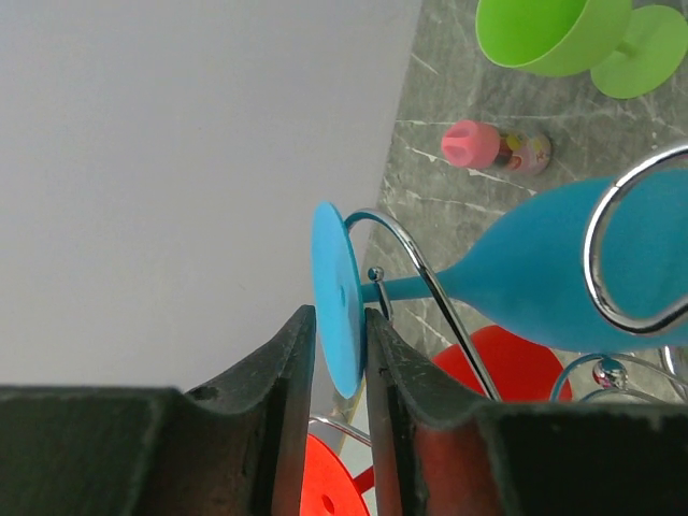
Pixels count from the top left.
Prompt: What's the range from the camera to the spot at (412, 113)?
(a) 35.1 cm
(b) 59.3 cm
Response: b

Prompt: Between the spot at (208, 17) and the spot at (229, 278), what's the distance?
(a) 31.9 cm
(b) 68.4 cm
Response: a

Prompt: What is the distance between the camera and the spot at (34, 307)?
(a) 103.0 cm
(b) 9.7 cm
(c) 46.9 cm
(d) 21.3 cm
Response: c

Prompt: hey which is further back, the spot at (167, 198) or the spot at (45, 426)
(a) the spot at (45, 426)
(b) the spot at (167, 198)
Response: b

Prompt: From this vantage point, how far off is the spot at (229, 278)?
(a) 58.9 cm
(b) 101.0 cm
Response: a

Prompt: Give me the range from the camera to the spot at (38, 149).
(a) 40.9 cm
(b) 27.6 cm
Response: a

